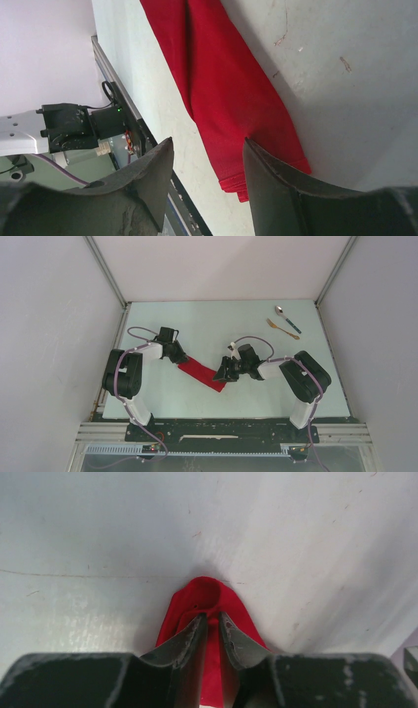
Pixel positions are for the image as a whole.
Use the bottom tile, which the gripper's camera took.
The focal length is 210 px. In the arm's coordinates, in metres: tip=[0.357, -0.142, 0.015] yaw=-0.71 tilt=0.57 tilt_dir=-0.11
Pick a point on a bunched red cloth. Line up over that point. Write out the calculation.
Bunched red cloth: pixel (206, 592)
Going straight down, the gripper lands at: (208, 616)
Offset right in the image ≈ 0.000 m
Offset up in the image ≈ 0.018 m
Image right, in the arm's axes = (cos(yaw), sin(yaw)) = (cos(-0.71), sin(-0.71)) = (0.758, -0.652)
Image up, in the arm's axes = (-sin(yaw), cos(yaw)) = (0.652, 0.758)
Move = offset right × image right + offset up × image up = 0.000 × (0.758, -0.652) + 0.018 × (0.652, 0.758) = (0.012, 0.014) m
New position = tip + move = (0.357, -0.142) + (0.012, 0.014) = (0.369, -0.128) m
Length of the move = √(0.012² + 0.014²) = 0.018 m
Lined up to begin with (within 0.02 m)? 0.018 < 0.02, so yes
